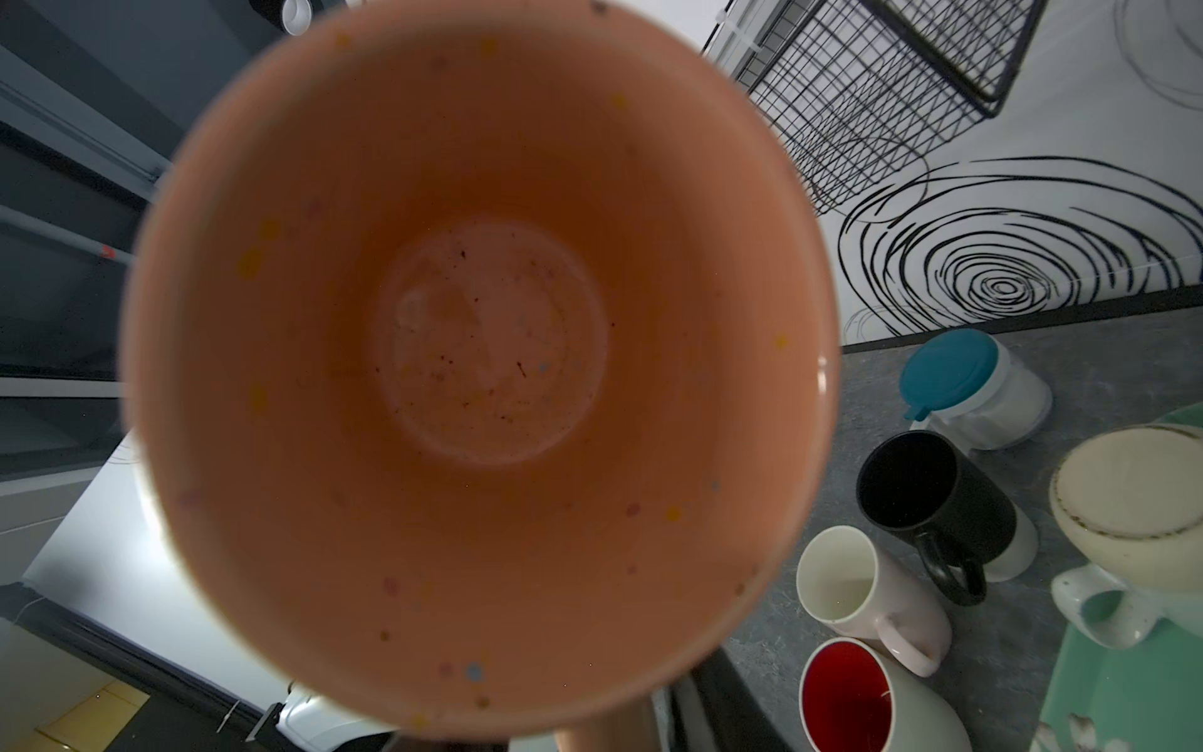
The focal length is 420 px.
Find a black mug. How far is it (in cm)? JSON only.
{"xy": [925, 494], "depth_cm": 38.5}
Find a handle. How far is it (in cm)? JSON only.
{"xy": [942, 554], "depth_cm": 31.8}
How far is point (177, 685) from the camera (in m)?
0.682
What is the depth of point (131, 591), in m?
0.693
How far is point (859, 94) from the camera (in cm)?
39.6
